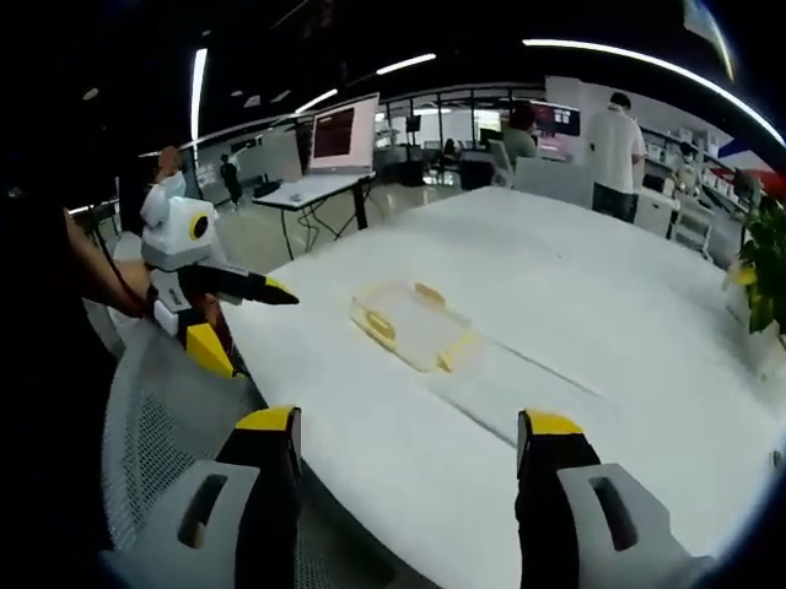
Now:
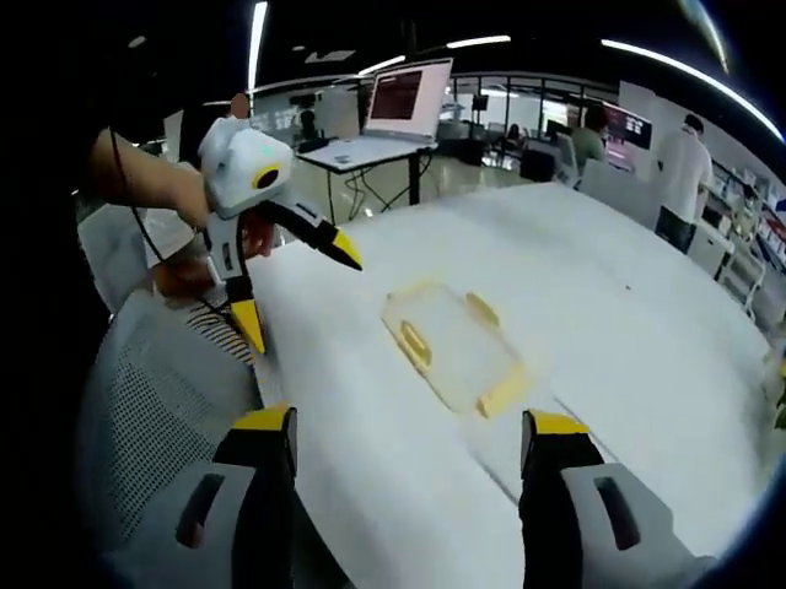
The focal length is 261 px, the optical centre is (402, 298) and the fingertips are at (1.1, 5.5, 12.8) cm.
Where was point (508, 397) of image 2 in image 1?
[465, 354]
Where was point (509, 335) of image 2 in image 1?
[455, 309]
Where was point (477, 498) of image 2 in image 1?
[455, 431]
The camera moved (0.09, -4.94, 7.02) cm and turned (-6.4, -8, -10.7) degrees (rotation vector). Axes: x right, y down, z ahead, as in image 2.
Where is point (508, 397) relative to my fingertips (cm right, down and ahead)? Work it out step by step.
Same point in image 1: (465, 354)
Lens distortion: too large to triangulate
Depth by eye ≈ 23.5 cm
Right of the camera ≈ 10.8 cm
Down from the camera ≈ 10.1 cm
From the fingertips = (right, down, depth) - fingertips = (10.8, 10.1, 23.5) - (1.1, 5.5, 12.8) = (9.7, 4.6, 10.7) cm
Between the fingers? no
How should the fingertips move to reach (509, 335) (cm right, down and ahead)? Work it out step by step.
Same point in image 1: (455, 309)
Lens distortion: small
Without the rotation = (455, 309) rotated by (6.4, 8, 10.7) degrees = (494, 293)
Disparity in y = 293 - 335 = -42 px
Pixels from centre = 293 - 298 = -5 px
Depth = (focal length × move down - pixels from centre × move ahead) / disparity = (261 × (-4.94) - (-5) × 7.02) / (-42) = (-1289.34 - (-35.1)) / (-42) = -1254.24 / (-42) = 29.9 cm
Right of the camera ≈ 13.1 cm
Down from the camera ≈ 4.6 cm
From the fingertips = (right, down, depth) - fingertips = (13.1, 4.6, 29.9) - (1.1, 5.5, 12.8) = (12.0, -0.9, 17.1) cm
Between the fingers? no
